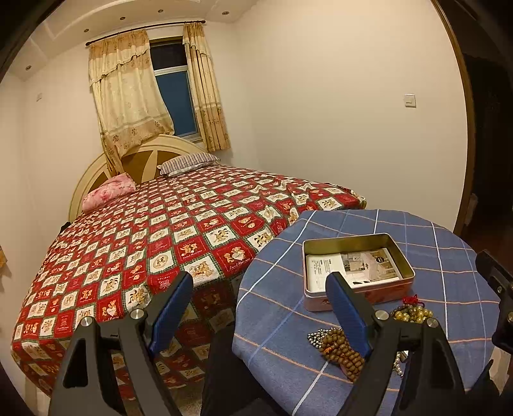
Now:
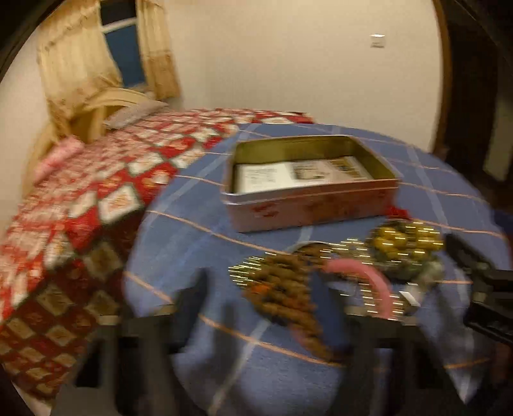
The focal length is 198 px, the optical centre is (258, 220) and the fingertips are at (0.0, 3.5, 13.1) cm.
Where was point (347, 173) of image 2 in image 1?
[381, 265]
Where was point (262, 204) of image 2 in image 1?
[328, 297]
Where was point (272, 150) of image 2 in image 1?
[330, 244]
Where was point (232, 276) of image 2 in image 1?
[309, 340]
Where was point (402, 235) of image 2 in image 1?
[408, 316]
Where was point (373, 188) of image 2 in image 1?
[396, 285]
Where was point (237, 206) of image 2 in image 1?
[312, 298]
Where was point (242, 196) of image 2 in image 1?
[317, 293]
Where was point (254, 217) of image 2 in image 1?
[321, 304]
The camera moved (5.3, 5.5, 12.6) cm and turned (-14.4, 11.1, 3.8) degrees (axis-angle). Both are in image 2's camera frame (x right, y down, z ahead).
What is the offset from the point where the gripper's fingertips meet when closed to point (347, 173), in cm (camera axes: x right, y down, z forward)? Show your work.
Match in image 1: (381, 265)
Lens distortion: too large to triangulate
Depth ≈ 27.8 cm
Right of the camera ≈ 13.8 cm
Down from the camera ≈ -7.2 cm
From the fingertips = (right, down, depth) - fingertips = (13.8, -7.2, 27.8) - (0.0, 3.5, 13.1) = (13.8, -10.7, 14.7) cm
Between the fingers? no
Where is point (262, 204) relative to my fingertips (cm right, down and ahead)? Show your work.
Match in image 1: (328, 297)
Lens distortion: too large to triangulate
Depth ≈ 18.9 cm
Right of the camera = (x - centre x) · depth / focal length = (262 - 258) · 18.9 / 198 = 0.4 cm
Down from the camera = (y - centre y) · depth / focal length = (204 - 220) · 18.9 / 198 = -1.5 cm
From the fingertips = (right, down, depth) - fingertips = (0.4, -1.5, 18.9) - (0.0, 3.5, 13.1) = (0.4, -5.0, 5.8) cm
Between the fingers? no
